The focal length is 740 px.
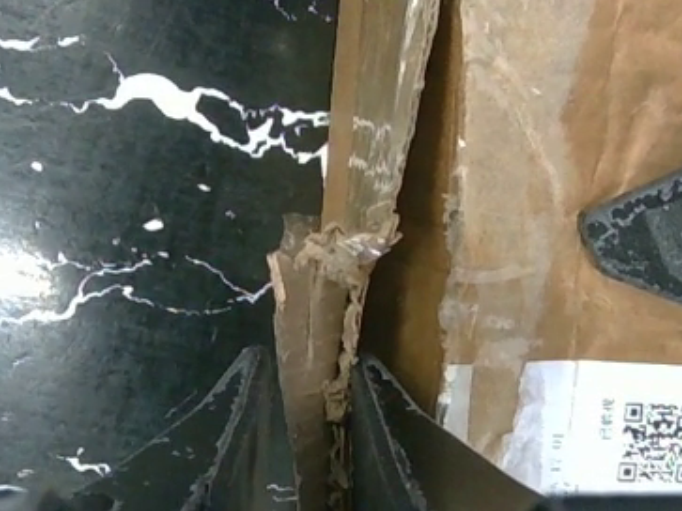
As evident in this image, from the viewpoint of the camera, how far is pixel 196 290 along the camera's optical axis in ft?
0.604

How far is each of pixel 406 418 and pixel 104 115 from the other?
111 mm

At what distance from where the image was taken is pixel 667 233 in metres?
0.127

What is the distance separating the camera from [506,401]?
0.133 m

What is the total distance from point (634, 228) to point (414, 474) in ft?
0.229

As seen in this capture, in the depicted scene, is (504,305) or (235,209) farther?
(235,209)

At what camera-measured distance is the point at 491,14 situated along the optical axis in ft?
0.395

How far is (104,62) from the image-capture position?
17.1 centimetres

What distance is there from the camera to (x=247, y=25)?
0.589 ft

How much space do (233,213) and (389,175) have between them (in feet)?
0.226

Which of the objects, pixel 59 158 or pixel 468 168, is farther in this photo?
pixel 59 158

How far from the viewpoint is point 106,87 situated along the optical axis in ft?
0.565

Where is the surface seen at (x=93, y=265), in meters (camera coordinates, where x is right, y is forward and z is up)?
(-0.060, 0.176, -0.003)

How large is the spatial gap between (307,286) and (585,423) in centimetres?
6.0

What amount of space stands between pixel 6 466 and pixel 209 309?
63mm

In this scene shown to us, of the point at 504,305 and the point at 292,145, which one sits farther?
the point at 292,145

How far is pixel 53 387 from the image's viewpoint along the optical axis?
177mm

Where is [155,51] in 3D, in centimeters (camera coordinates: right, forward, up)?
(-4.4, 17.4, 4.8)

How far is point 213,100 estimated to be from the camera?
0.179 meters

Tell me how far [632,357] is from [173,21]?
0.413 ft

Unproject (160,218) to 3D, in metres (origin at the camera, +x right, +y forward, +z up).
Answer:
(-0.044, 0.179, 0.009)
